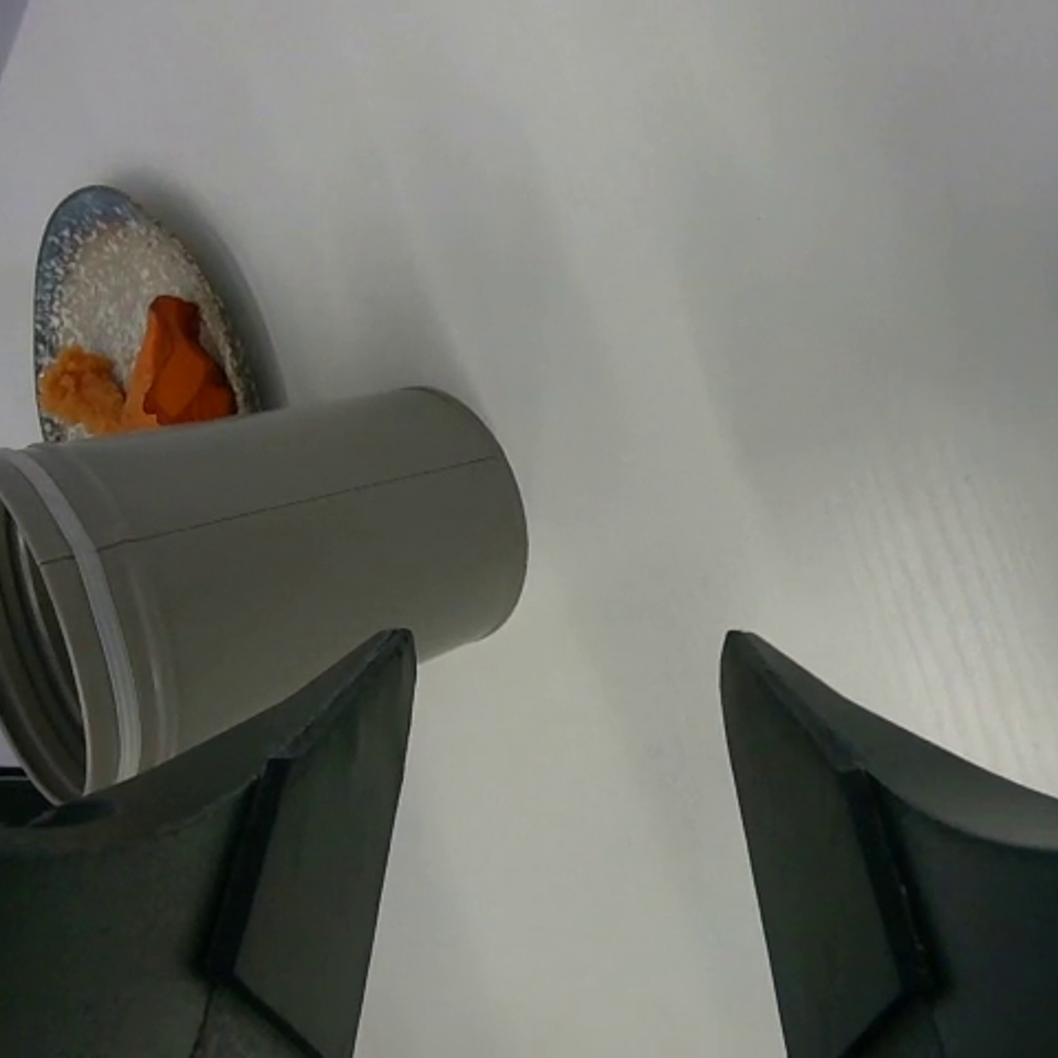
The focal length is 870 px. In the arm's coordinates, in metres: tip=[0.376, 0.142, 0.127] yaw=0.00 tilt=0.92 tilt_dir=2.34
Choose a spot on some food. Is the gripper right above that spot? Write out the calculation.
Food: at (177, 380)
Spot straight below the gripper: (857, 524)
Gap right in the picture ≈ -0.318 m
Gap up in the picture ≈ 0.026 m
Picture right, in the arm's axes = (cos(yaw), sin(yaw)) = (cos(0.00), sin(0.00)) = (1.000, 0.000)
Picture up, in the arm's axes = (-sin(yaw), cos(yaw)) = (0.000, 1.000)
Move = gap right × picture right + gap up × picture up = -0.318 × (1.000, 0.000) + 0.026 × (0.000, 1.000) = (-0.318, 0.026) m
New position = tip + move = (0.376, 0.142) + (-0.318, 0.026) = (0.058, 0.168) m
Distance to move = √((-0.318)² + 0.026²) = 0.319 m
Lined up (within 0.02 m)? 0.319 ≥ 0.02, so no
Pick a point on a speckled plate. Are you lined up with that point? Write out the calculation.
Speckled plate: at (109, 258)
Spot straight below the gripper: (857, 524)
Gap right in the picture ≈ -0.426 m
Gap up in the picture ≈ 0.085 m
Picture right, in the arm's axes = (cos(yaw), sin(yaw)) = (cos(0.00), sin(0.00)) = (1.000, 0.000)
Picture up, in the arm's axes = (-sin(yaw), cos(yaw)) = (0.000, 1.000)
Move = gap right × picture right + gap up × picture up = -0.426 × (1.000, 0.000) + 0.085 × (0.000, 1.000) = (-0.426, 0.085) m
New position = tip + move = (0.376, 0.142) + (-0.426, 0.085) = (-0.050, 0.227) m
Distance to move = √((-0.426)² + 0.085²) = 0.434 m
Lined up (within 0.02 m)? 0.434 ≥ 0.02, so no
